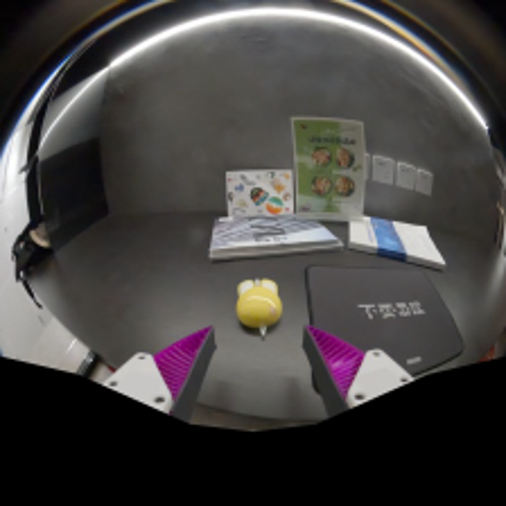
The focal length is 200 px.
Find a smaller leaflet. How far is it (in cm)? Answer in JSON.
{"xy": [258, 193], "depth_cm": 61.1}
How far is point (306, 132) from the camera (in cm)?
46.6
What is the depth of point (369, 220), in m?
0.545
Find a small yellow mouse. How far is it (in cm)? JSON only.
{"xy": [260, 299], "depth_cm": 24.9}
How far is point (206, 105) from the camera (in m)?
0.529
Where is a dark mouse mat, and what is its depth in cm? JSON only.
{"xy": [389, 312], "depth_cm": 25.0}
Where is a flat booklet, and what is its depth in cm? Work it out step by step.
Location: (272, 236)
Opposite edges: (210, 238), (332, 234)
Apparent size = √((332 - 210)² + (238 - 234)²) = 122 px
Actual size ≈ 30.7 cm
Distance from the camera = focal length · actual size / apparent size = 200 · 30.7 / 122 = 50.3 cm
